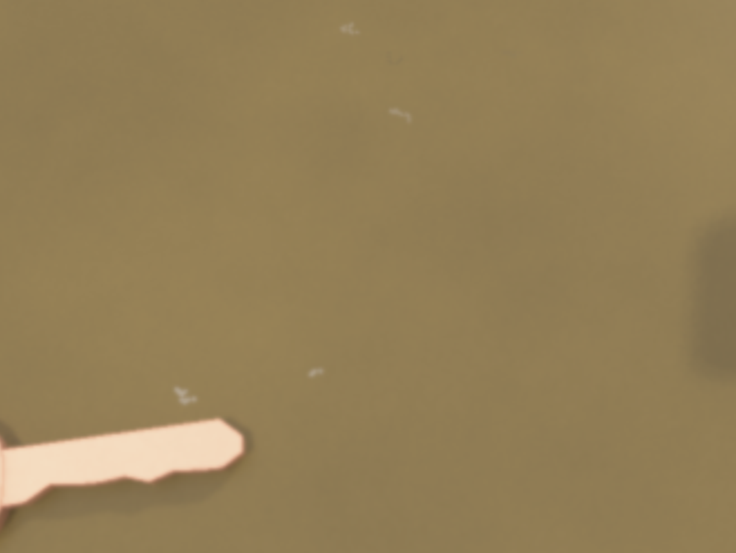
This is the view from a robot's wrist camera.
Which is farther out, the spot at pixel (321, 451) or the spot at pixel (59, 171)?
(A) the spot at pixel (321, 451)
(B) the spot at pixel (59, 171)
(B)

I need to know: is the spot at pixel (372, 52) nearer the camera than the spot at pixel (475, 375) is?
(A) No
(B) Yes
(A)

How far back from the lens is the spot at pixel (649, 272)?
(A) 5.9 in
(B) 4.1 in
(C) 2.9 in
(A)

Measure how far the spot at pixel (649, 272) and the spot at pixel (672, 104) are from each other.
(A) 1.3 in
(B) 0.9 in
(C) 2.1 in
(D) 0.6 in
(A)

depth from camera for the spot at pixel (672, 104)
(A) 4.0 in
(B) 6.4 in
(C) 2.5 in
(B)

